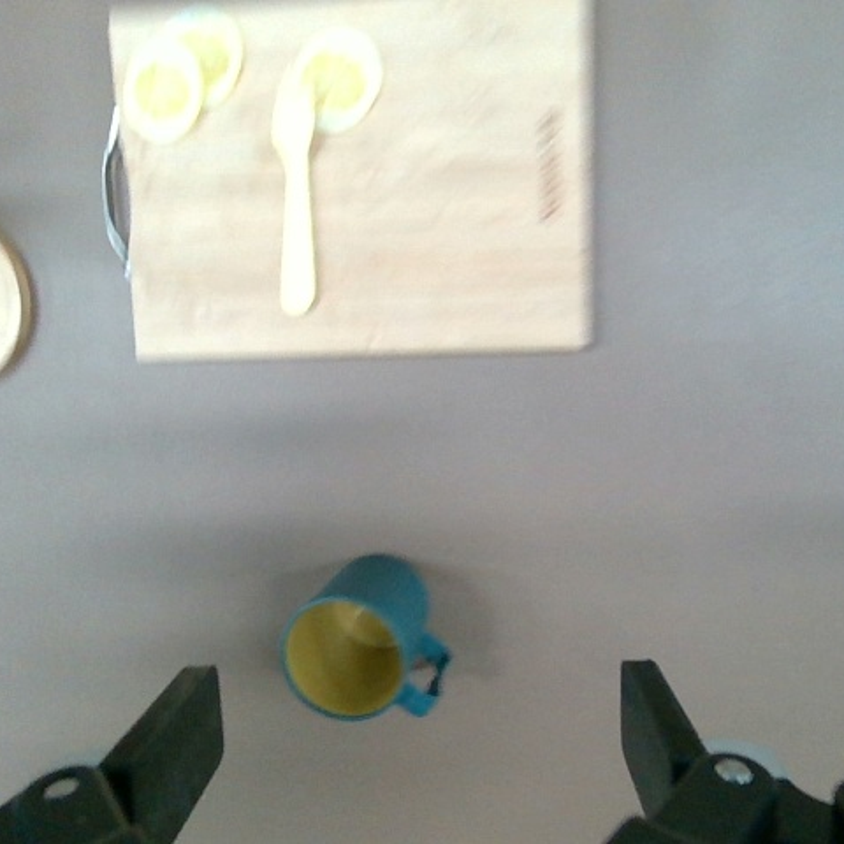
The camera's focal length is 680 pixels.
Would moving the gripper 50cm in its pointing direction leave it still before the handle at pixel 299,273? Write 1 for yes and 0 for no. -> 0
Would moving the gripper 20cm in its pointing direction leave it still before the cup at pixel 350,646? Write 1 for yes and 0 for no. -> 1
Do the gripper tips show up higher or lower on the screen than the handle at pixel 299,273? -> lower
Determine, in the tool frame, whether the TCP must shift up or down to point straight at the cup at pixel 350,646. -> down
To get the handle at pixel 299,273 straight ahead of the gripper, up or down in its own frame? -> up
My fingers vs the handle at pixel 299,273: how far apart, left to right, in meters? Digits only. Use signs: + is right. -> -0.103
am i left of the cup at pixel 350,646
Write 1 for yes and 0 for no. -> 0
